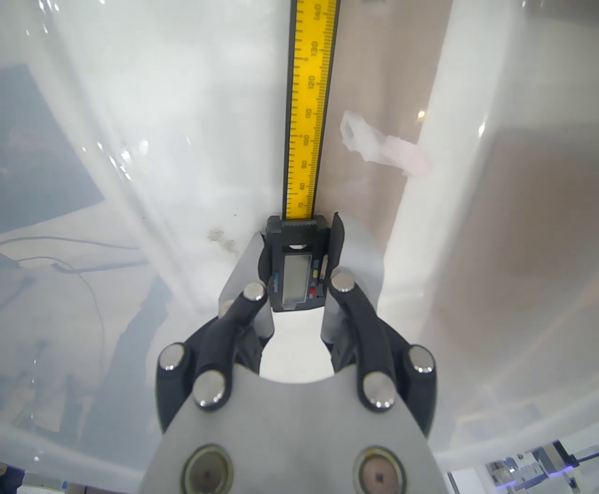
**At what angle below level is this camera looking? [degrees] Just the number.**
50

